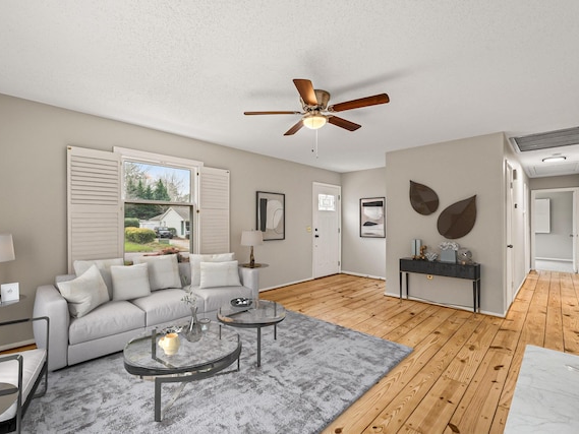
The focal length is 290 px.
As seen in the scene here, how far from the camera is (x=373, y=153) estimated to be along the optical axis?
5508 mm

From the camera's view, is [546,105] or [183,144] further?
[183,144]

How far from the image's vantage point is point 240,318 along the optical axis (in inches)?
112

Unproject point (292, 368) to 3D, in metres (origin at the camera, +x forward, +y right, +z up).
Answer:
(2.66, 0.02, -1.37)

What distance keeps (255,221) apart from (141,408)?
3611mm

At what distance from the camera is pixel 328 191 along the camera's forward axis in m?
7.11

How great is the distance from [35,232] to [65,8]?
7.82 feet

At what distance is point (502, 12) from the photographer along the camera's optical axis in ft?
6.14

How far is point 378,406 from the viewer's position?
2.19m

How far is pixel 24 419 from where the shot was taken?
1.92 meters

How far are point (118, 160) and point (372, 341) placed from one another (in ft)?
12.4

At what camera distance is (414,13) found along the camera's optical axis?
6.12ft

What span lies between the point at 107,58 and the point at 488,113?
3982mm

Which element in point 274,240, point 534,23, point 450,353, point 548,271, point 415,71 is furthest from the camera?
point 548,271

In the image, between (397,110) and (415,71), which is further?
(397,110)

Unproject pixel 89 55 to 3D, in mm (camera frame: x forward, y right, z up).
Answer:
(2259, -1595, 1284)

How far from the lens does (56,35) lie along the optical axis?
2.01 m

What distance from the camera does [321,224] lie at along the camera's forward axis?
22.6 ft

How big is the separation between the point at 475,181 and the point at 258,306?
3.63 meters

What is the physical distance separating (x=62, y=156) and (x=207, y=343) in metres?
2.76

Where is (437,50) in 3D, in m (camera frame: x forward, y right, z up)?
(2.26, 1.11, 1.26)

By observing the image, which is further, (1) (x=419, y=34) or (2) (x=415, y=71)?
(2) (x=415, y=71)

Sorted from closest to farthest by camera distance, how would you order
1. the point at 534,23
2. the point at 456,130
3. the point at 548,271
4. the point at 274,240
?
the point at 534,23 → the point at 456,130 → the point at 274,240 → the point at 548,271
